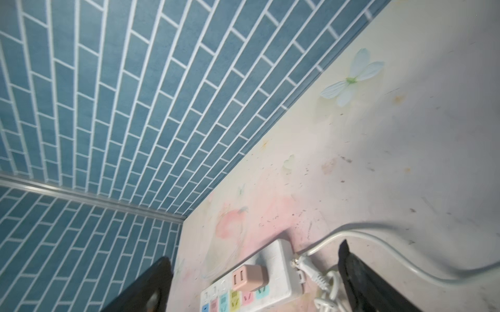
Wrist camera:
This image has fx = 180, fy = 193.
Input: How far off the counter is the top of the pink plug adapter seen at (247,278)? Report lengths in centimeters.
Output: 7.9 centimetres
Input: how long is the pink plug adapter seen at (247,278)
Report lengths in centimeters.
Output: 5.9 centimetres
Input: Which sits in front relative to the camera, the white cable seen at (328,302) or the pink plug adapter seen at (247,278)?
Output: the white cable
